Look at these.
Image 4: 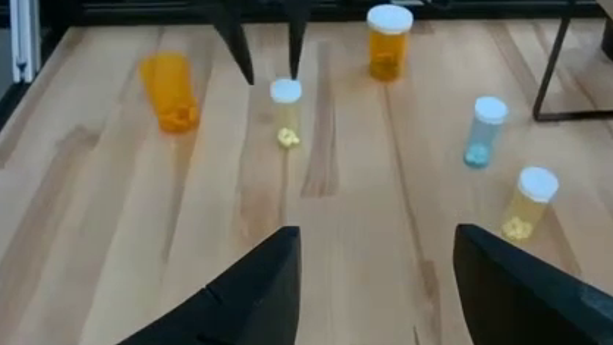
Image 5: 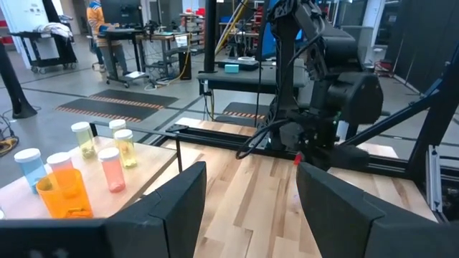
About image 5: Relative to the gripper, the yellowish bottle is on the left.
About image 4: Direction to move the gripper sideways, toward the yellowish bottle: right.
